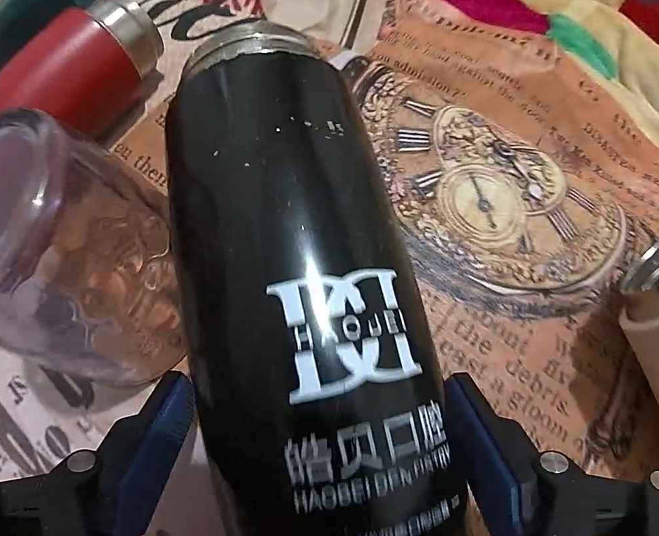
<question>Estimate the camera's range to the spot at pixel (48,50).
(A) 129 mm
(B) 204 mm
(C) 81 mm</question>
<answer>(A) 129 mm</answer>
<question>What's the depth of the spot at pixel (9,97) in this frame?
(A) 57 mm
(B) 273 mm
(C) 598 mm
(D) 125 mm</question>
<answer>(D) 125 mm</answer>
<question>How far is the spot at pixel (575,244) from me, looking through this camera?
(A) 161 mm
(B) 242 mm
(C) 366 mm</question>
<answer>(A) 161 mm</answer>
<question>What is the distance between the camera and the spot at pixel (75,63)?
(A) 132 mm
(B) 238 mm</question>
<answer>(A) 132 mm</answer>
